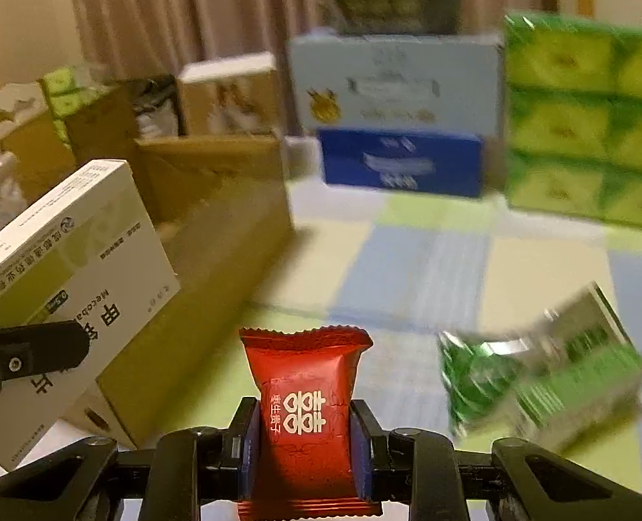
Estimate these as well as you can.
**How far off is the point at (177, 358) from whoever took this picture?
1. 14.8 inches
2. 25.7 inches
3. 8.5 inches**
1

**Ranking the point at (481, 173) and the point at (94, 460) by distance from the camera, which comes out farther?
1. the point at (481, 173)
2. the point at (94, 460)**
1

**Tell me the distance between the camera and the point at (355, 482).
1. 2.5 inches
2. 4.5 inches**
2

